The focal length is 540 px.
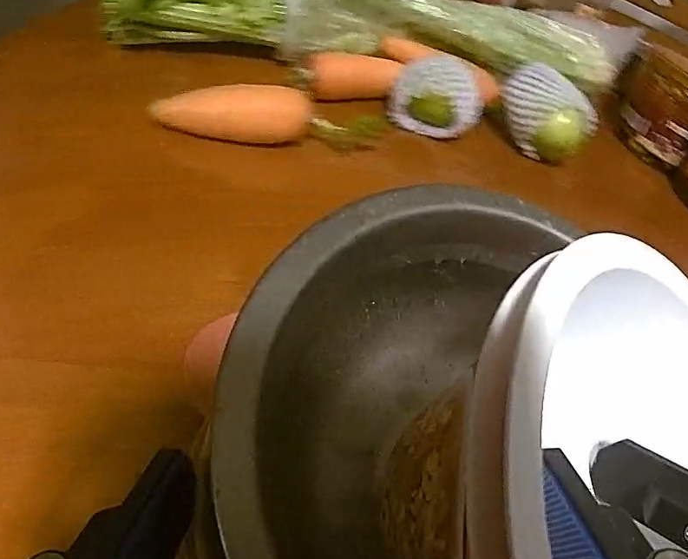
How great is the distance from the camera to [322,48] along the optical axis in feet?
1.145

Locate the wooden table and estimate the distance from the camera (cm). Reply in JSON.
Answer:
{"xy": [23, 272], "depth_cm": 19.6}

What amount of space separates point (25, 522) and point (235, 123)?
0.706 feet

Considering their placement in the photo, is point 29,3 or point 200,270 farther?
point 29,3

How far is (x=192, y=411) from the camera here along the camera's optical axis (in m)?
0.173

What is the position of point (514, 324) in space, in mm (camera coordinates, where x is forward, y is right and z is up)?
(92, 31, -8)

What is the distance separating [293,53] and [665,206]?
0.306 meters

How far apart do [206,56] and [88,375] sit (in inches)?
10.74

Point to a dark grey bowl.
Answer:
(336, 368)

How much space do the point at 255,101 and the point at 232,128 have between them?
0.062 feet

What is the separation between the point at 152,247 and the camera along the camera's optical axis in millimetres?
221

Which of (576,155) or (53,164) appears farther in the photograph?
(576,155)

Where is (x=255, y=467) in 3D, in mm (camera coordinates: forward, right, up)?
(93, -17, -34)

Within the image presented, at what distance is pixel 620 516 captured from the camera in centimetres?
7.9

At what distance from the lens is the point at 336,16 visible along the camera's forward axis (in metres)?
0.338

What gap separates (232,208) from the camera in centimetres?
24.9

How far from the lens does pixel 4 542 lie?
12.4 cm

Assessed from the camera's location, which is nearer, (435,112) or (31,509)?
(31,509)

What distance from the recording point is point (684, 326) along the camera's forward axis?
12.6 centimetres

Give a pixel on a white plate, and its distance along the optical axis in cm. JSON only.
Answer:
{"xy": [639, 368], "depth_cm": 13.4}
